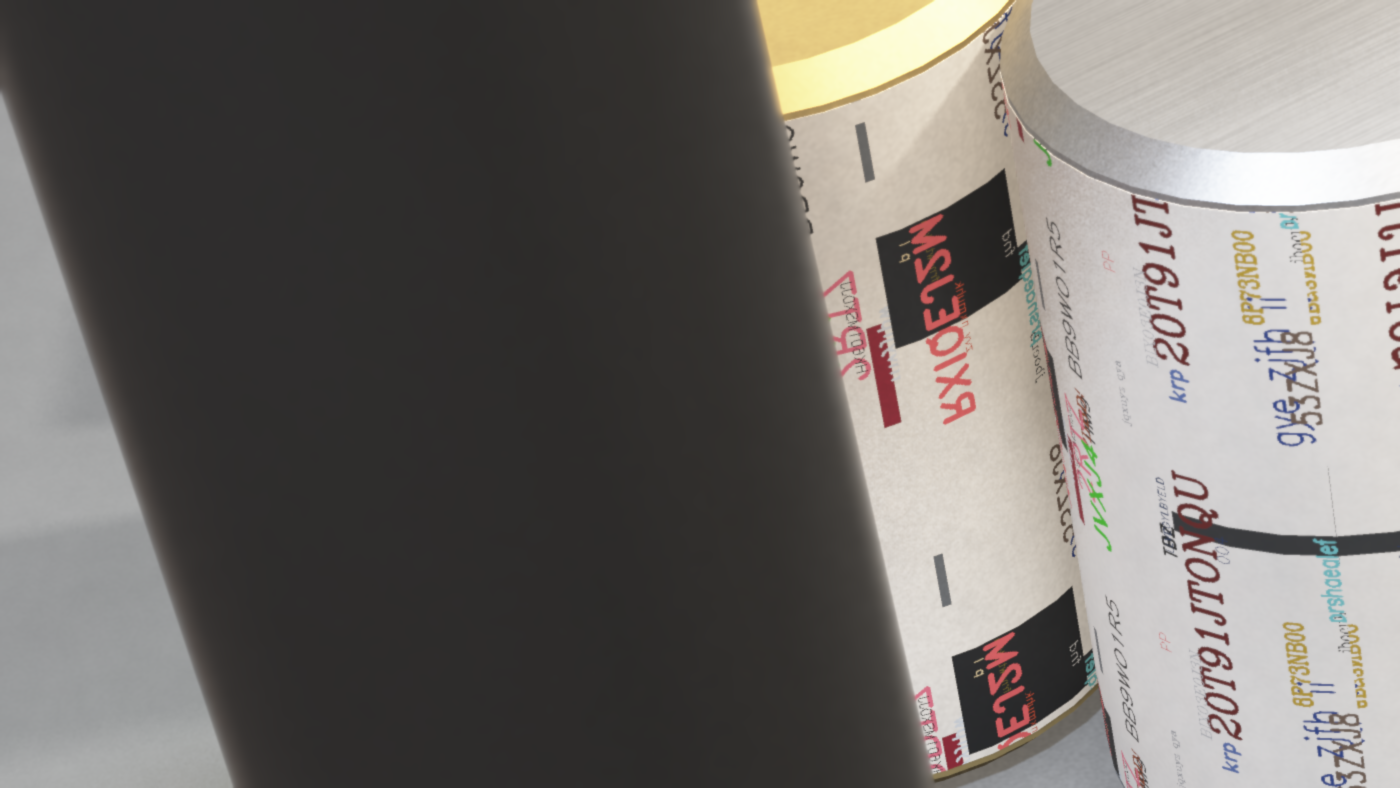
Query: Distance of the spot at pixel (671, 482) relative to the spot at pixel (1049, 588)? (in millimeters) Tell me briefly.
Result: approx 353 millimeters
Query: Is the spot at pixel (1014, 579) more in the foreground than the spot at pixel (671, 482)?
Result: no
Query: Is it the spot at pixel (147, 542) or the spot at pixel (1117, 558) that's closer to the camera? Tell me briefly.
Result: The spot at pixel (1117, 558) is closer to the camera.
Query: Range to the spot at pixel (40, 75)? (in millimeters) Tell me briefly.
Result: Somewhere near 269 millimeters.
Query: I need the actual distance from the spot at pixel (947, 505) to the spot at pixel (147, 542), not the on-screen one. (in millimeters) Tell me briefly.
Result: 274 millimeters
